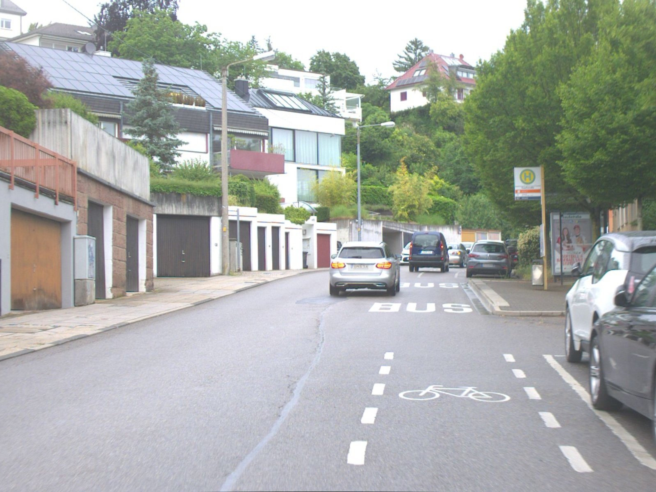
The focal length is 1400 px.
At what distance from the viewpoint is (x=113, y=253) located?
3519 centimetres

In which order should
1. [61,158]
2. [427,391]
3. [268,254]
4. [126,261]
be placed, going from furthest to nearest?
[268,254] > [126,261] > [61,158] > [427,391]

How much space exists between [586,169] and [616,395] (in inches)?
790

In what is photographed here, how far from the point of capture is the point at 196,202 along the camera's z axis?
5313 centimetres

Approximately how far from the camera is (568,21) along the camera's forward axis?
38993 mm

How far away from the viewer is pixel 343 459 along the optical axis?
9.42 meters

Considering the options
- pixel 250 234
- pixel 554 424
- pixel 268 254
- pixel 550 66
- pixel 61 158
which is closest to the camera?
pixel 554 424

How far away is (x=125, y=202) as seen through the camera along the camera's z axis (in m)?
35.4

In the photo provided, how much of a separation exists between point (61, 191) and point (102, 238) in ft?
8.87

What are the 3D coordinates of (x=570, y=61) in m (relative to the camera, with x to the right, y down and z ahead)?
(6.45, -4.86, 37.39)

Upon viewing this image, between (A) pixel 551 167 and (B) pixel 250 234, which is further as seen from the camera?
(B) pixel 250 234

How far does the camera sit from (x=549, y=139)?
37761 millimetres

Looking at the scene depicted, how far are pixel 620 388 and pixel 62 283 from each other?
66.7 feet

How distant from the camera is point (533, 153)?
128 feet

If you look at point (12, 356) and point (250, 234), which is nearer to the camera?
point (12, 356)

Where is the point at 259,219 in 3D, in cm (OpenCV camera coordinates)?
(-309, -120, 6371)

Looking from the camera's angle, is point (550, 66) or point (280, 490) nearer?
point (280, 490)

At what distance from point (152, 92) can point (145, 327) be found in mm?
54575

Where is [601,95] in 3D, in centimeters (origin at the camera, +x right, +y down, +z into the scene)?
(619, -339, 3187)

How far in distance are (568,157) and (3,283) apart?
1717 centimetres

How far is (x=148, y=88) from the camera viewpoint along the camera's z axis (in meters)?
77.9

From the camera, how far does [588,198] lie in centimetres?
3791

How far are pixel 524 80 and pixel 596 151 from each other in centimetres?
663
